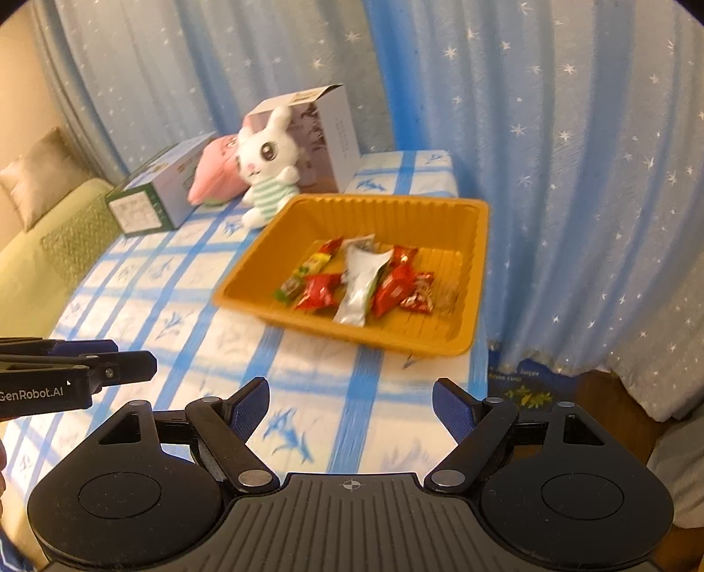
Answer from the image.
1. What's the camera depth reading for point [334, 493]?
Roughly 2 inches.
2. Does point [286, 337] appear closer to the camera than point [480, 348] in this picture? Write 1 for yes and 0 for no.
0
3. Which is at a greater distance from the camera, point [588, 170] or point [253, 401]?
Point [588, 170].
4. I need to know: is point [158, 222] over 60 inches from the camera? Write 1 for yes and 0 for no.
0
5. So how far is point [334, 493] from point [588, 170]?
Roughly 27 inches.
